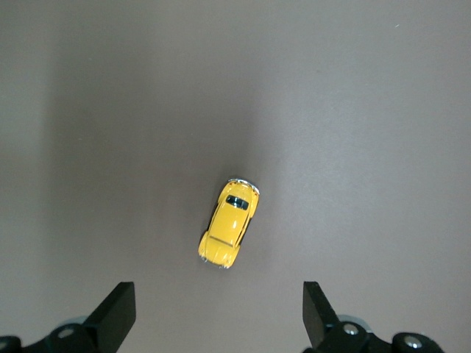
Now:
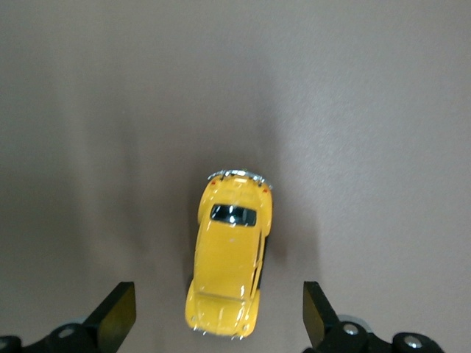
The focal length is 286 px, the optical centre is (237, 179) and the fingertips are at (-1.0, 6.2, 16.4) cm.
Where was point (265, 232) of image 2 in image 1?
[250, 215]
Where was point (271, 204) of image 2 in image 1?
[257, 201]
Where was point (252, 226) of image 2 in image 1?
[244, 210]
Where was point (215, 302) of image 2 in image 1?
[217, 244]
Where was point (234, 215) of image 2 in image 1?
[237, 202]
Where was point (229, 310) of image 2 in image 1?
[223, 250]
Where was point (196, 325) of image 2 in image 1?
[203, 254]
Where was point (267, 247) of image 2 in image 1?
[250, 223]
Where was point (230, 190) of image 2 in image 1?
[238, 189]
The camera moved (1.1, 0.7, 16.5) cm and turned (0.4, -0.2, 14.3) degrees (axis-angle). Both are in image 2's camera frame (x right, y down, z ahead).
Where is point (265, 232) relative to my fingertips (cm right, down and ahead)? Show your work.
Same point in image 1: (250, 215)
Lens distortion: small, but the parallax is too slight for a reliable depth
Depth by eye ≈ 15.9 cm
Right of the camera = (x − centre x) × depth ÷ focal length = (265 − 237) × 15.9 ÷ 286 = 1.6 cm
Down from the camera = (y − centre y) × depth ÷ focal length = (232 − 179) × 15.9 ÷ 286 = 2.9 cm
From the fingertips = (right, down, depth) − fingertips = (1.6, 2.9, 15.9) − (-1.0, 6.2, 16.4) = (2.6, -3.3, -0.5) cm
Between the fingers? no
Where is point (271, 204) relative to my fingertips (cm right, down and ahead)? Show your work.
Same point in image 1: (257, 201)
Lens distortion: small
With the camera's turn undone = (257, 201) rotated by (-0.4, 0.2, -14.3) degrees = (263, 197)
Parallax in x = 263 − 271 = -8 px, too small to triangulate
Depth by eye ≈ 16.5 cm
Right of the camera = (x − centre x) × depth ÷ focal length = (271 − 237) × 16.5 ÷ 286 = 2.0 cm
Down from the camera = (y − centre y) × depth ÷ focal length = (204 − 179) × 16.5 ÷ 286 = 1.4 cm
From the fingertips = (right, down, depth) − fingertips = (2.0, 1.4, 16.5) − (-1.0, 6.2, 16.4) = (3.0, -4.8, 0.1) cm
Between the fingers? no
